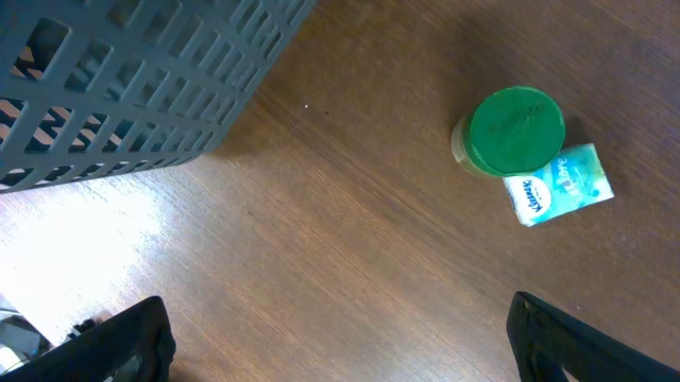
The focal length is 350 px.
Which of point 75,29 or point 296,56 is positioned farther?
point 296,56

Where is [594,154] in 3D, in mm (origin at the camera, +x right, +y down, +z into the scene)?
(219, -33, 296)

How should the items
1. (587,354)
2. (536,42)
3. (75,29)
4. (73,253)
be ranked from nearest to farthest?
(587,354)
(75,29)
(536,42)
(73,253)

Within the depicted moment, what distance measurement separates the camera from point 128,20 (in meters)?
0.157

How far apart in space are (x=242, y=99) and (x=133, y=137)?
0.439 feet

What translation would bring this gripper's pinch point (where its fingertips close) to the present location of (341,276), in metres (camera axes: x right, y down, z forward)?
(0.001, 0.055, 0.268)

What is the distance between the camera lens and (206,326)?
15.30 inches

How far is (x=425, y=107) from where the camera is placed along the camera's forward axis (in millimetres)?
344

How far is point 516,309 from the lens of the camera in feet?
0.299

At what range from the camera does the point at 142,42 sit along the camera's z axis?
170 millimetres

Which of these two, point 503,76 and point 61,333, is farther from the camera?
point 61,333

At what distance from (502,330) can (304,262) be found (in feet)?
0.691

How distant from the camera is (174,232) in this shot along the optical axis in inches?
15.34

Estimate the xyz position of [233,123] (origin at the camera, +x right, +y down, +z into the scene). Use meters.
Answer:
(-0.118, -0.074, 0.374)

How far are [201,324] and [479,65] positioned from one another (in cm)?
40.6

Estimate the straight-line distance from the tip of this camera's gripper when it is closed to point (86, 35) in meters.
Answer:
0.151

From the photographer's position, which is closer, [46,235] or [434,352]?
[434,352]

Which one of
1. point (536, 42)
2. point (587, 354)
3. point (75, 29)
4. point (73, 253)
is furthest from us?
point (73, 253)

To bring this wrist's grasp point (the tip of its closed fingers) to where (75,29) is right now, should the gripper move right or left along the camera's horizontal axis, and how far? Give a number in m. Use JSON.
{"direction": "left", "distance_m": 0.105}

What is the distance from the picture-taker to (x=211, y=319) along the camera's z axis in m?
0.387

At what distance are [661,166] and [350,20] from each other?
32.6 centimetres

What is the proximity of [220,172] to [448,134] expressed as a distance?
0.803 ft

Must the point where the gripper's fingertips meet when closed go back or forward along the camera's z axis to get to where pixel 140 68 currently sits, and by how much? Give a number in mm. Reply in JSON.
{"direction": "forward", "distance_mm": 86}

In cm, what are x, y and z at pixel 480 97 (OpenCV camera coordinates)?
(13.6, -9.3, 33.5)

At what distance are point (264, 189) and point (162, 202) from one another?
4.84 inches

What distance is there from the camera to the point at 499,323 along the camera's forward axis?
341mm

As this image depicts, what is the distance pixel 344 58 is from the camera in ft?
1.160
